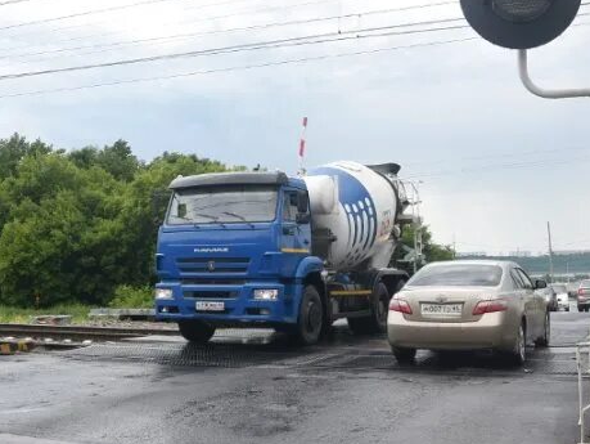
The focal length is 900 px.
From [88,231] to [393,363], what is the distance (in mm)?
38370

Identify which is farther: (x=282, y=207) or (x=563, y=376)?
(x=282, y=207)

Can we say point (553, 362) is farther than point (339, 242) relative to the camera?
No

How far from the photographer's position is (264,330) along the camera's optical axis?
19.6 meters

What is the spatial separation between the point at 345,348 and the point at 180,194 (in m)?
3.78

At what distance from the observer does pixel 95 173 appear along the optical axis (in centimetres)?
5761

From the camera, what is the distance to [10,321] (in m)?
27.8

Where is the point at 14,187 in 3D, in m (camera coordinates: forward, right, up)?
(56.36, -17.80, 2.18)

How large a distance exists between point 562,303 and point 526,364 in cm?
4608

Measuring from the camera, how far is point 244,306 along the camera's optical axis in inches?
564

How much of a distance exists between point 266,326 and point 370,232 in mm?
4269

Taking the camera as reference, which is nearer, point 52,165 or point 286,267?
point 286,267

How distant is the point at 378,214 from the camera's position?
731 inches

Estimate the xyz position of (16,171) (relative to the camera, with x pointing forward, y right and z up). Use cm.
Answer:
(6586, -2073, 370)

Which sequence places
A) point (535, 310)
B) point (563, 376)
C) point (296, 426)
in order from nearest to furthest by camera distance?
point (296, 426), point (563, 376), point (535, 310)

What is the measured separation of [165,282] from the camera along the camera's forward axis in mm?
15013

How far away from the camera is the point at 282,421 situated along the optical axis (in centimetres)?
871

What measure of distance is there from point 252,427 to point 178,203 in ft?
24.3

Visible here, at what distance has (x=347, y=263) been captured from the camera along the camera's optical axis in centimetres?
1759

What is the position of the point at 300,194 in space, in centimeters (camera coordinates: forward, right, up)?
(1553, 9, 47)

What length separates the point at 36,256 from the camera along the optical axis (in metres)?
49.1

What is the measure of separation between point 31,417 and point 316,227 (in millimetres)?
8479

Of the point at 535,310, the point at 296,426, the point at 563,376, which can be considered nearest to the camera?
the point at 296,426
